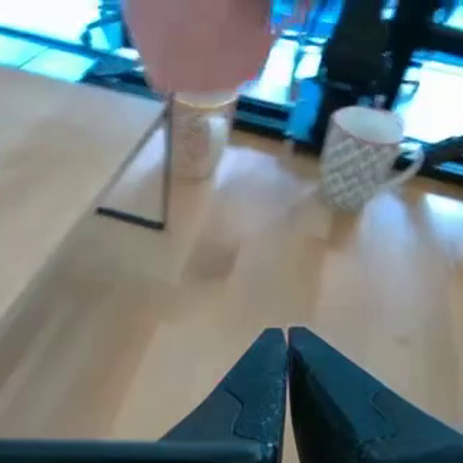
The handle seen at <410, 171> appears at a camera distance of 55.4 centimeters.
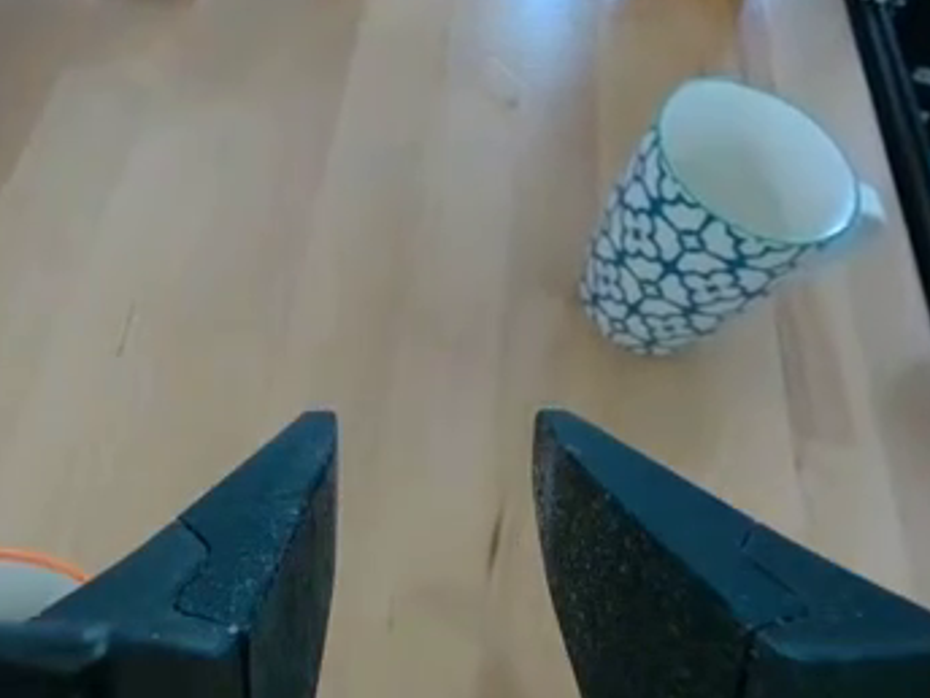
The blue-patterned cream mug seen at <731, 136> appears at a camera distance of 37.0 centimeters.
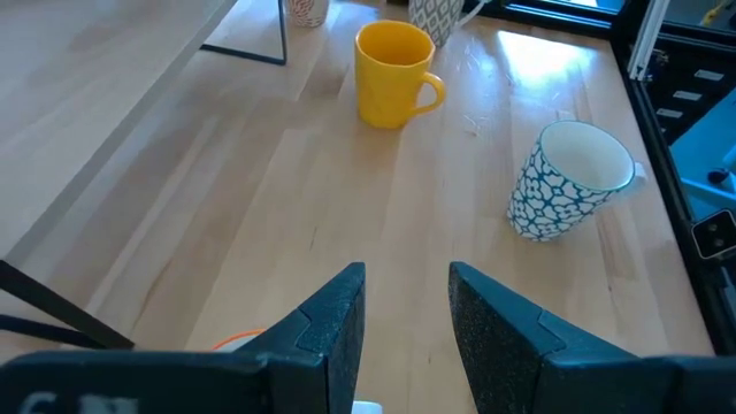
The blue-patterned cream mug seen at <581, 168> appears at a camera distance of 36.0 centimeters.
